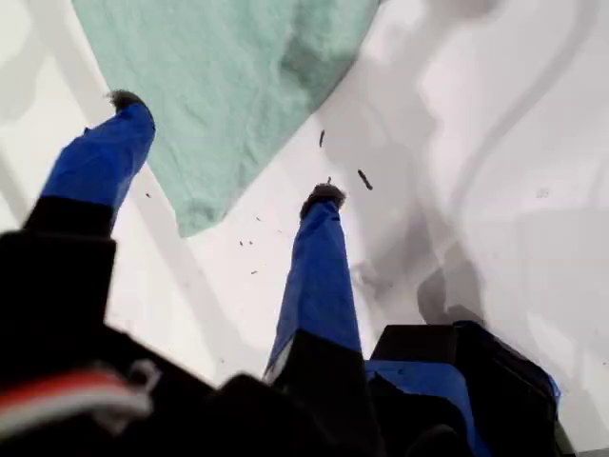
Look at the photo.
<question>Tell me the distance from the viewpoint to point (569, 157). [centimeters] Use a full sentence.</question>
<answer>The camera sees point (569, 157) at a depth of 26.0 cm.</answer>
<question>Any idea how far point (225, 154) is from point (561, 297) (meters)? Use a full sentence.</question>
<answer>A string stretched from point (225, 154) to point (561, 297) would measure 0.240 m.</answer>
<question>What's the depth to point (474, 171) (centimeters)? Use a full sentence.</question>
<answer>Point (474, 171) lies at roughly 28.0 cm from the camera.</answer>
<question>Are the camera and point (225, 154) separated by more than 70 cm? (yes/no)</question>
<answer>No.</answer>
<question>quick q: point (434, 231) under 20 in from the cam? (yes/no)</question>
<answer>Yes.</answer>
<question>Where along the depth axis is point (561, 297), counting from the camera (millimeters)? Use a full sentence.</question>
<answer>The depth of point (561, 297) is 282 mm.</answer>
